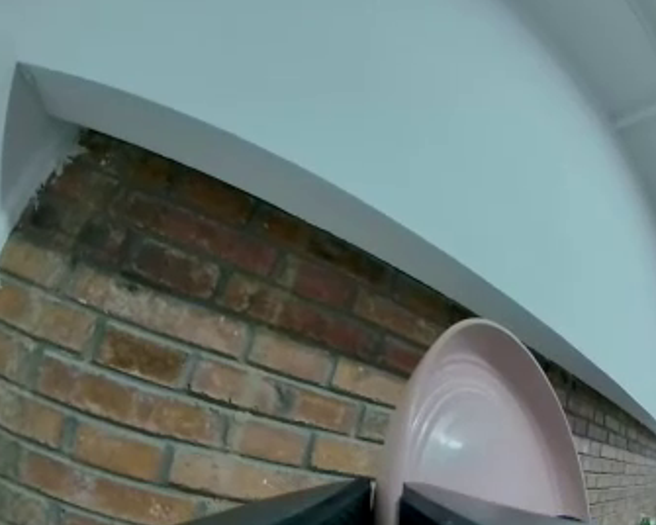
> For the log: distance between the surface at column 580, row 165 and the brick wall at column 149, row 375, in m?
0.990 meters.
> Calculate the distance from the surface at column 474, row 288 to the surface at column 206, row 394. Report lengths in m.
0.396 meters.
> Give the depth of the surface at column 206, row 394 relative to the camera. Report lengths in m.
0.332 meters.
> Between the surface at column 183, row 234 and the surface at column 580, row 165, how much farther out is the latter, in m?
0.230 meters.
> Camera distance of the surface at column 562, row 449, in m?
0.160 meters.
> Distance from camera to the surface at column 474, row 288 minus distance to the surface at column 200, row 451: what is it, in m?
0.102 meters.
> Which is nearer in depth, the brick wall at column 149, row 375 or the surface at column 547, row 198?
The brick wall at column 149, row 375.
